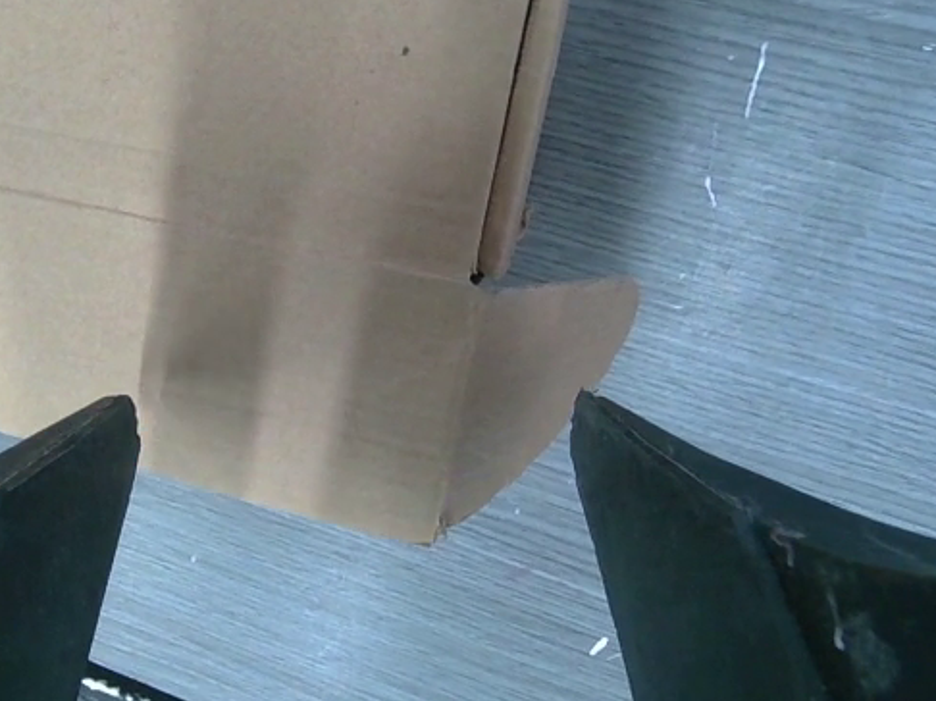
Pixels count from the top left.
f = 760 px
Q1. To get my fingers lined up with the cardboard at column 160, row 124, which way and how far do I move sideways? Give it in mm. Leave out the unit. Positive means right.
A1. -34

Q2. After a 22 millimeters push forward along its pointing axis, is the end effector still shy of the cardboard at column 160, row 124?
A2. Yes

